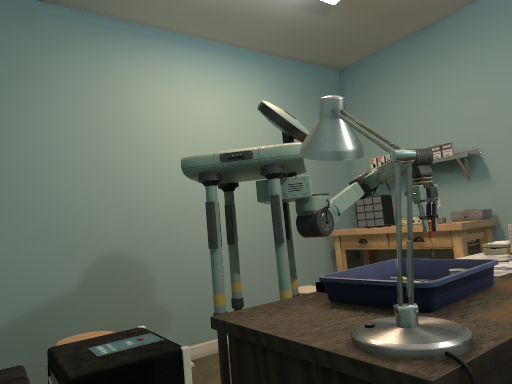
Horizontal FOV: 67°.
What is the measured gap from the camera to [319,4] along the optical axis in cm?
295.7

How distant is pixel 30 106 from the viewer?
250.2 cm

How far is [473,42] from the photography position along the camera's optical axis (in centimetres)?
313.5

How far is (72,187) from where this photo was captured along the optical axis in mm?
2586

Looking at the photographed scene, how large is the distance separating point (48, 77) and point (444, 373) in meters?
2.848

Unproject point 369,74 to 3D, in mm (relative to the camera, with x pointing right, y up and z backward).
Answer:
(1171, 1212, -3978)

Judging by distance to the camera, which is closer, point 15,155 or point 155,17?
point 15,155

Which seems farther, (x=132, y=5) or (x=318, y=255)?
(x=318, y=255)

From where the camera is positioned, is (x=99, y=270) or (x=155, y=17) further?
(x=155, y=17)

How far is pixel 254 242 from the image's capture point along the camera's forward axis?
337.1cm

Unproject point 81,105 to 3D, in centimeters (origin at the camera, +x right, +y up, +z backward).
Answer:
(-121.5, 60.2, -268.5)

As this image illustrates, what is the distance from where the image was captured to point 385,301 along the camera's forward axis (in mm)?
785

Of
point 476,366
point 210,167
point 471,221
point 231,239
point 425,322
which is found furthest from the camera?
point 471,221

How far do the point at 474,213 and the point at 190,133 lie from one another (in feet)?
7.572

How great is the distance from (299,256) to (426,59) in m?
2.129

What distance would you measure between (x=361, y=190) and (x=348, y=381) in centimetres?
115.6

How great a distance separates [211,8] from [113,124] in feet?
3.706

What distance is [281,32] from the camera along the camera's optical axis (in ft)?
10.944

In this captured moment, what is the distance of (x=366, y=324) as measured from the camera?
599 millimetres

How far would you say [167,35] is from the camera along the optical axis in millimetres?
3137

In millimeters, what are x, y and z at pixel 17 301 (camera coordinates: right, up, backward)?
(-1441, -662, -2331)

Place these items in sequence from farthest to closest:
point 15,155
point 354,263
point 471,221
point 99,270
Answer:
point 354,263, point 471,221, point 99,270, point 15,155

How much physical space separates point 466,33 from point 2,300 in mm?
3884
